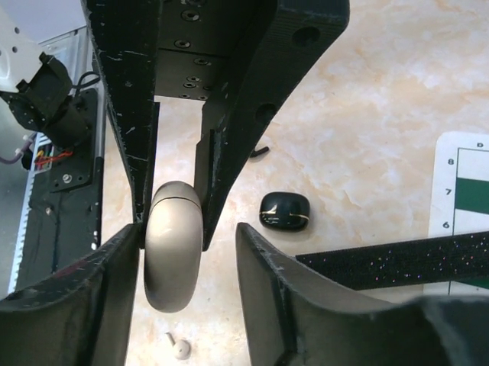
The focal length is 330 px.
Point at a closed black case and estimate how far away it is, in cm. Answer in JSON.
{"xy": [284, 211], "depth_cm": 35.4}
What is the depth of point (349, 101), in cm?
42.3
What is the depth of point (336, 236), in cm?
34.9
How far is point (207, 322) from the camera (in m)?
0.346
